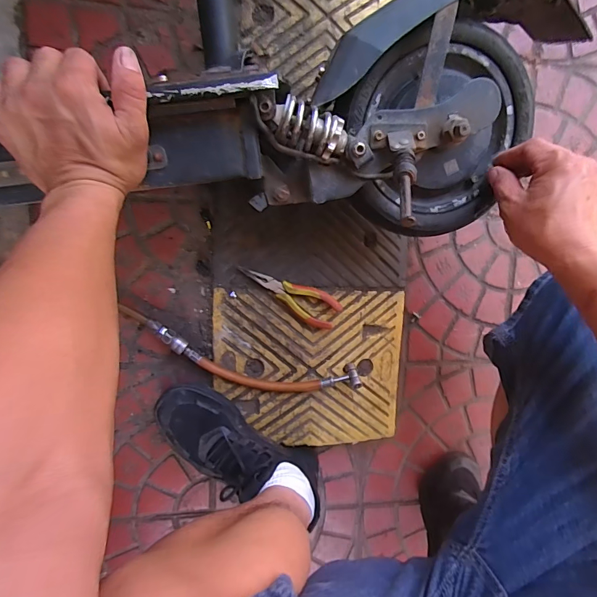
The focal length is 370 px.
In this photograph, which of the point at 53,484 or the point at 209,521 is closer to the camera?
the point at 53,484

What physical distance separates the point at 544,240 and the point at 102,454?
39.4 centimetres

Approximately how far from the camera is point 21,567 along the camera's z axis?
12.7 cm

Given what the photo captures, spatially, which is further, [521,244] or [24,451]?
[521,244]

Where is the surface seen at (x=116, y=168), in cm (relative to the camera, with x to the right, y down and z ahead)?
(-15.9, -11.4, 31.8)

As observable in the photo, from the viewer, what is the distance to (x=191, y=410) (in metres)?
0.51

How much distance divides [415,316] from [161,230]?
0.42 metres

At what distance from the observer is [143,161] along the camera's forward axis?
33.7cm

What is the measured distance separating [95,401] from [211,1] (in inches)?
15.78

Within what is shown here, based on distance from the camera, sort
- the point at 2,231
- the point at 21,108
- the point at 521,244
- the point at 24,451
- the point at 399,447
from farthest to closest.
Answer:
the point at 399,447
the point at 2,231
the point at 521,244
the point at 21,108
the point at 24,451

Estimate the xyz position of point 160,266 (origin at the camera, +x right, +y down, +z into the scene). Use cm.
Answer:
(-20.5, -4.8, 54.1)

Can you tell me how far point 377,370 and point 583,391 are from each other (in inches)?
10.78

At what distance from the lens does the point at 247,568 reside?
21.9 cm

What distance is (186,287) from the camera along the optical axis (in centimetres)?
55.3

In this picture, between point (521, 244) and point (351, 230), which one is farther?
point (351, 230)

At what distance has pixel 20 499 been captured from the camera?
0.15 metres

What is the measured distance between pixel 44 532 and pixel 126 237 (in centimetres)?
44.2

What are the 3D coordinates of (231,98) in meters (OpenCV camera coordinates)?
(-0.061, -0.183, 0.334)

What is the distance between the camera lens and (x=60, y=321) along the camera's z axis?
200 mm

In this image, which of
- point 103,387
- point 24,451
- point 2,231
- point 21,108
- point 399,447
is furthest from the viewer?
point 399,447

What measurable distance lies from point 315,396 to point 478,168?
1.249 feet

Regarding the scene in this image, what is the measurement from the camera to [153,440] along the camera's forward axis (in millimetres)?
573

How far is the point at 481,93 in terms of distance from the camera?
0.38 metres
